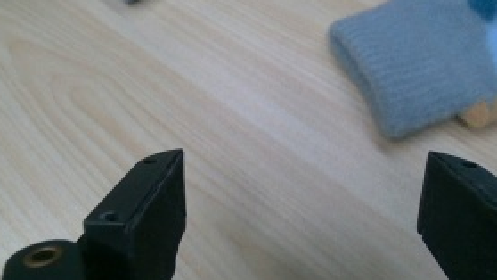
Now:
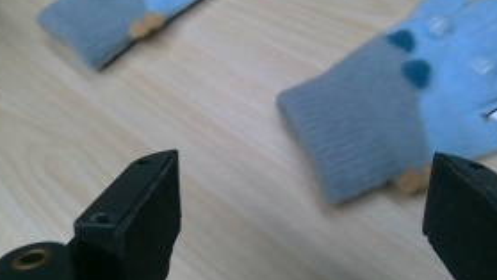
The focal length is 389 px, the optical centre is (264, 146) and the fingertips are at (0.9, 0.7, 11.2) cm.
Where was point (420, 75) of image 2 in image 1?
[490, 6]
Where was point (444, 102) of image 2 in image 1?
out of view
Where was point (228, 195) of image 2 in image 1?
[273, 128]
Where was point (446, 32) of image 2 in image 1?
out of view
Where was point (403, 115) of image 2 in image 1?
[470, 47]
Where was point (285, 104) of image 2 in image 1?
[340, 32]
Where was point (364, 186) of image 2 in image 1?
[429, 117]
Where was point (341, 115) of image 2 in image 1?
[402, 44]
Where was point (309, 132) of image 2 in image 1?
[368, 59]
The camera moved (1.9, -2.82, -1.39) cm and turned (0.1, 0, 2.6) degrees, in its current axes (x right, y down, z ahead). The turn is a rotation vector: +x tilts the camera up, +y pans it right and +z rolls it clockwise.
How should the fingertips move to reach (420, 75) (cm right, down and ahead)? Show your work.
Same point in image 1: (490, 6)
Lens distortion: small
Corrected for the turn = (490, 6) rotated by (-0.1, 0, -2.6) degrees = (483, -3)
Disparity in y = -3 − 75 = -78 px
Pixels from centre = -3 − 146 = -149 px
Depth = (focal length × move down − pixels from centre × move ahead) / disparity = (389 × (-2.82) − (-149) × (-1.39)) / (-78) = (-1096.98 − 207.11) / (-78) = -1304.09 / (-78) = 16.7 cm
Right of the camera = (x − centre x) × depth / focal length = (420 − 264) × 16.7 / 389 = 6.7 cm
Down from the camera = (y − centre y) × depth / focal length = (75 − 146) × 16.7 / 389 = -3.0 cm
Offset = (right, down, depth) − fingertips = (6.7, -3.0, 16.7) − (0.9, 0.7, 11.2) = (5.8, -3.7, 5.5) cm
Would the fingertips close on that exact spot? no
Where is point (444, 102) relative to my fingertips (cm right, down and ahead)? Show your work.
Same point in image 1: out of view, so can't triangulate
Depth by eye ≈ 16.1 cm
Right of the camera = (x − centre x) × depth / focal length = (444 − 264) × 16.1 / 389 = 7.4 cm
Down from the camera = (y − centre y) × depth / focal length = (102 − 146) × 16.1 / 389 = -1.8 cm
Offset = (right, down, depth) − fingertips = (7.4, -1.8, 16.1) − (0.9, 0.7, 11.2) = (6.5, -2.5, 4.9) cm
Would the fingertips close on that exact spot? no
